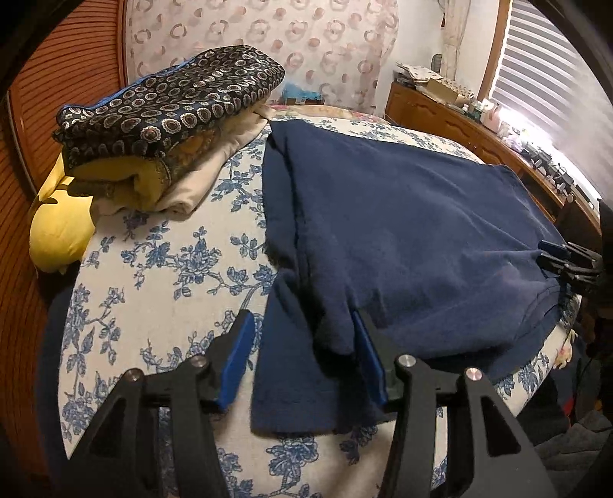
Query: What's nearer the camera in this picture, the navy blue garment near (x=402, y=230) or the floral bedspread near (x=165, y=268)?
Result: It's the floral bedspread.
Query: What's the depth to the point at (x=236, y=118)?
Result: Approximately 227 millimeters.
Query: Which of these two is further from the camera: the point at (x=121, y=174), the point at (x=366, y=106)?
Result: The farther one is the point at (x=366, y=106).
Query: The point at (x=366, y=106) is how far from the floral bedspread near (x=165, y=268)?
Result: Around 2360 millimeters.
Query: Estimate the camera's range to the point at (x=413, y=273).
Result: Somewhere near 150 millimeters.
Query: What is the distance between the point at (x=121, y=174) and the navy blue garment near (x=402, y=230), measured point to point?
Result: Approximately 231 millimeters.
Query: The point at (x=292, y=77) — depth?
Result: I'd say 1601 millimeters.
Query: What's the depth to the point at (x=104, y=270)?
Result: Close to 130 millimeters.
